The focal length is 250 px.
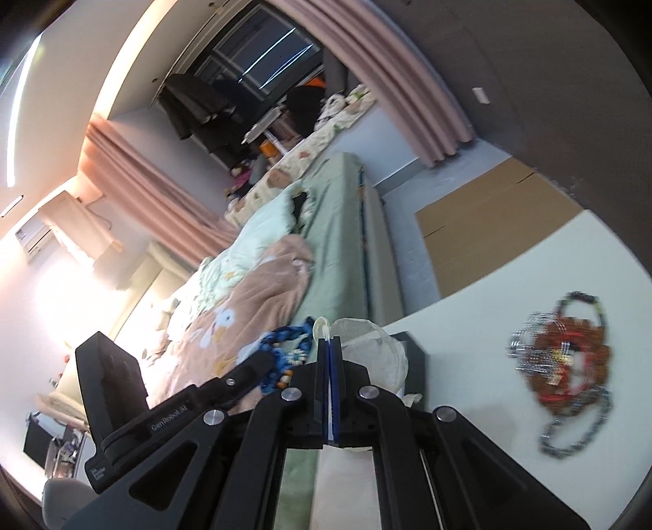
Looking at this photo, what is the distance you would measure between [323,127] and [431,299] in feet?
4.315

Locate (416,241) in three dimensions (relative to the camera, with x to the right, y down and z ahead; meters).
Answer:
(0.441, -0.185, 1.155)

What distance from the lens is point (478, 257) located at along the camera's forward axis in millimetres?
822

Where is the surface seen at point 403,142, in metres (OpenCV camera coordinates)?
(0.522, -0.916, 1.448)

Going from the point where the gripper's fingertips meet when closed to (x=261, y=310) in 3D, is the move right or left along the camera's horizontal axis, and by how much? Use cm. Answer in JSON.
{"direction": "left", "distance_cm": 14.7}

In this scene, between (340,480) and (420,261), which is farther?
(420,261)

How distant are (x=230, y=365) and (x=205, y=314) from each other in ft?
2.112

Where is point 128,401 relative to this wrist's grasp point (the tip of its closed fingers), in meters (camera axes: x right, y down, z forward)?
(-0.153, 0.058, 0.000)

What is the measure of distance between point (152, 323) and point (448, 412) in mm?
1810

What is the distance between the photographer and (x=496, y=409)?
168 millimetres

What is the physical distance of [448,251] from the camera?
956 mm

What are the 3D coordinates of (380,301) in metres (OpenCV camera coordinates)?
(0.150, 0.061, 0.668)

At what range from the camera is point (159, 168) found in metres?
1.701

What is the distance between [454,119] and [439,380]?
159.2 centimetres

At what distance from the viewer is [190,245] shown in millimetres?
2097

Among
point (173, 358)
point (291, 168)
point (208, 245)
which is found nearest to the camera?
point (173, 358)

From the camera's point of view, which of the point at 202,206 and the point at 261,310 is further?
the point at 202,206

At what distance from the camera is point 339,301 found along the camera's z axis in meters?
0.507

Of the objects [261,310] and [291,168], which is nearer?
[261,310]

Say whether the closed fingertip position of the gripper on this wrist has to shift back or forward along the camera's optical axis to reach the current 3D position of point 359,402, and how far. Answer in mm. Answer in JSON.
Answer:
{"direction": "back", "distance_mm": 55}

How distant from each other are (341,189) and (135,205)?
79.57 inches

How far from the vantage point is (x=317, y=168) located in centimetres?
149.6

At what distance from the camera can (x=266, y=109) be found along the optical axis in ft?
7.068

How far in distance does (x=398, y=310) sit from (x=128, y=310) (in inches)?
90.90

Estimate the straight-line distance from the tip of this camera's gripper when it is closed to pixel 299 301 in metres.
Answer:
0.445

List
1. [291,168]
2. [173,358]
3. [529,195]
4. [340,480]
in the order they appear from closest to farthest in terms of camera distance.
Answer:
[340,480] → [529,195] → [173,358] → [291,168]

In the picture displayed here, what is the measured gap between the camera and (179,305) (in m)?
1.403
